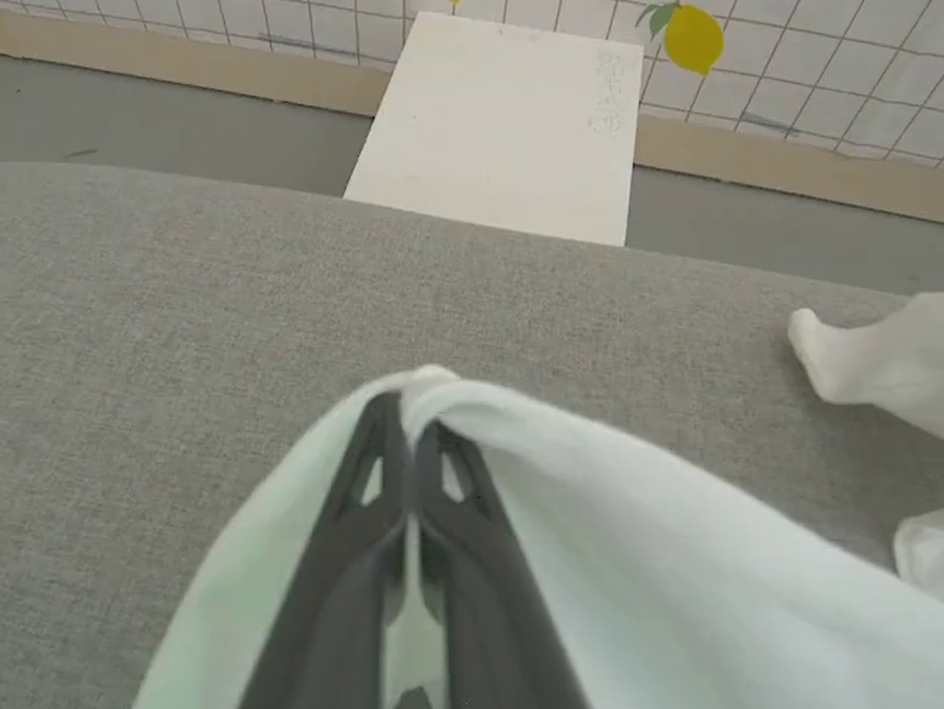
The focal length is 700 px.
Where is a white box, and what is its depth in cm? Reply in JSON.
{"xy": [505, 129], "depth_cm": 58.7}
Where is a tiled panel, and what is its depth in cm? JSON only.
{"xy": [830, 4], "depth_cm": 57.2}
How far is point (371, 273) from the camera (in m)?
0.23
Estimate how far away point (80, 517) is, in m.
0.19
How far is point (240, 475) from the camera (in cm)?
19.1
